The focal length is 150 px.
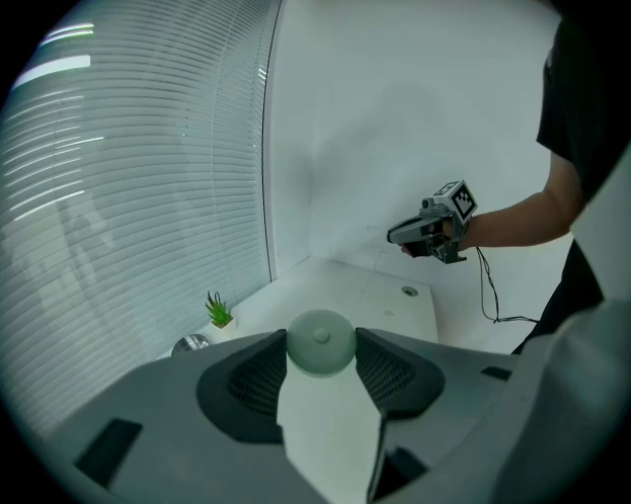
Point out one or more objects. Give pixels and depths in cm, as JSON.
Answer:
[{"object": "small potted plant", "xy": [217, 311], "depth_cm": 32.3}, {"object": "tape measure", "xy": [321, 341], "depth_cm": 9.4}]

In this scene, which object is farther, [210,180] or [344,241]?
[344,241]

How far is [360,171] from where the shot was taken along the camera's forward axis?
591 mm

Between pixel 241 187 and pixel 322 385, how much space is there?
0.570m

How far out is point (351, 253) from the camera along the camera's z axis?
72.3 cm

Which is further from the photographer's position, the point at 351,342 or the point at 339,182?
the point at 339,182

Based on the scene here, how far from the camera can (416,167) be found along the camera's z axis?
47.6cm

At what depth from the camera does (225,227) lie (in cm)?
42.0

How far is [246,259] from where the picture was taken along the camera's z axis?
513mm

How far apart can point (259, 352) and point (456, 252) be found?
367 mm

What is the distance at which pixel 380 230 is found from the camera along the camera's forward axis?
622 mm

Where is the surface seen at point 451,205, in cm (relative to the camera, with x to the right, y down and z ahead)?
(24.6, -8.5, 21.7)

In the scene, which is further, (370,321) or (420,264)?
(420,264)

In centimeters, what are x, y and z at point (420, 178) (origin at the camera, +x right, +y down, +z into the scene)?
(40.0, -28.2, 48.1)

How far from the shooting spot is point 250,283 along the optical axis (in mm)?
545

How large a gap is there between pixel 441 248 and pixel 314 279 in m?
0.464

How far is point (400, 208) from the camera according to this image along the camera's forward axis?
0.555m

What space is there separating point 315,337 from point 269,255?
526mm
